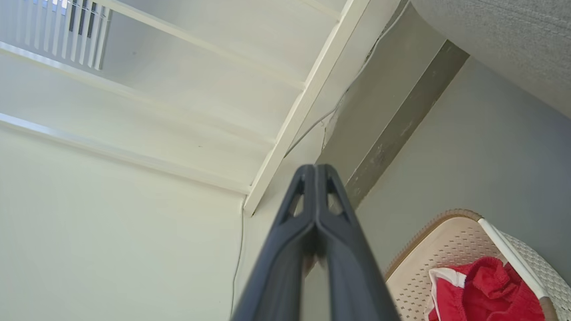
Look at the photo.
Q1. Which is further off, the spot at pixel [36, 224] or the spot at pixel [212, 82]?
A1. spot at pixel [212, 82]

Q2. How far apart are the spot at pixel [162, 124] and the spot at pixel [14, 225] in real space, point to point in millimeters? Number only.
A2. 453

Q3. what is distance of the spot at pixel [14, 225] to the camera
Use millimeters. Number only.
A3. 866

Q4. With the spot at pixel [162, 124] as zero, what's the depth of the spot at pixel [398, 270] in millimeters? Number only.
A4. -514

